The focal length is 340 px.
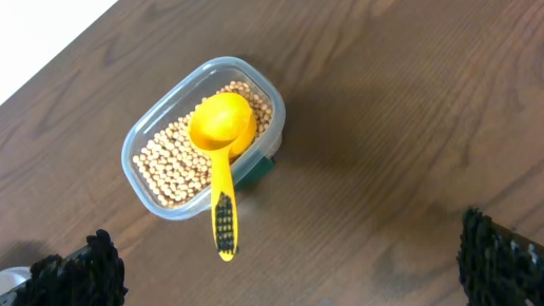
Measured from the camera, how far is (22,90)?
53.1 cm

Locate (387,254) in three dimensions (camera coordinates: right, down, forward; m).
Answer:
(0.104, 0.091, 0.310)

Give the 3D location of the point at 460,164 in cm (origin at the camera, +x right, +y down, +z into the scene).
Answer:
(17.6, 1.0, 31.5)

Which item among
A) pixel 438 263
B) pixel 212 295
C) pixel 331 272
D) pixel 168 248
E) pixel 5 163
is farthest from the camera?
pixel 5 163

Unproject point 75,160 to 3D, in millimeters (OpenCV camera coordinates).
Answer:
(-258, 10, 453)

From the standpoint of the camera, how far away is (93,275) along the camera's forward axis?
0.088 m

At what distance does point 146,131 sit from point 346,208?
0.705 feet

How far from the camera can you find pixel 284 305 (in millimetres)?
322

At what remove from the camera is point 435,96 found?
0.342 m

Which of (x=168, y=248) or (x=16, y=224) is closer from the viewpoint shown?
(x=168, y=248)

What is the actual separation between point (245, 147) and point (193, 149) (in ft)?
0.211

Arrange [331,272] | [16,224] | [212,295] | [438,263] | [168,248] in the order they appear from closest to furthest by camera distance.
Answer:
[438,263], [331,272], [212,295], [168,248], [16,224]

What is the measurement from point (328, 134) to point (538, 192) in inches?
7.58

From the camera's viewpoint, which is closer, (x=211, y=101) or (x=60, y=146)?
(x=211, y=101)

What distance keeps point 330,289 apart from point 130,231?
231 mm

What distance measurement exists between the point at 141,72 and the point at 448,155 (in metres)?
0.397

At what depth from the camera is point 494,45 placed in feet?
1.117

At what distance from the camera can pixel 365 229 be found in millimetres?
322

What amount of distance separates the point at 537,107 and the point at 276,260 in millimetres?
285

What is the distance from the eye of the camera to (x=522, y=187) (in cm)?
29.4

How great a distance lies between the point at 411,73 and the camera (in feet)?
1.174

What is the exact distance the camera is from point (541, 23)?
13.13 inches

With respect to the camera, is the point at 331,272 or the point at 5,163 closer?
the point at 331,272
